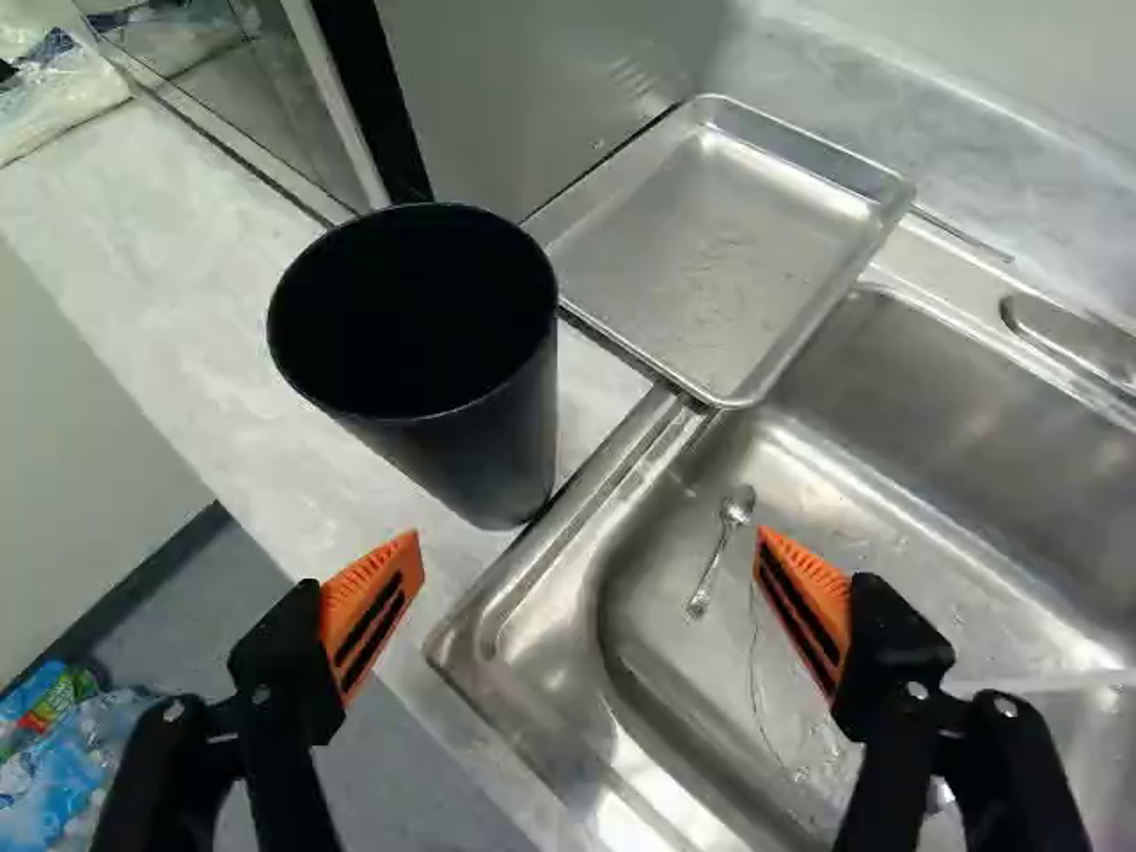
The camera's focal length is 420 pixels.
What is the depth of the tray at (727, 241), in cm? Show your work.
Real span ≈ 23.6 cm
Edge pixels: (613, 157), (826, 315)
Span in the image = √((826 − 613)² + (315 − 157)²) = 265 px
Depth = focal length × real span / span in the image = 420 × 23.6 / 265 = 37.4 cm
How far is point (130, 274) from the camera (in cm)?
34.3
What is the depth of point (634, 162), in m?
0.40
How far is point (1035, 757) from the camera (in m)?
0.09
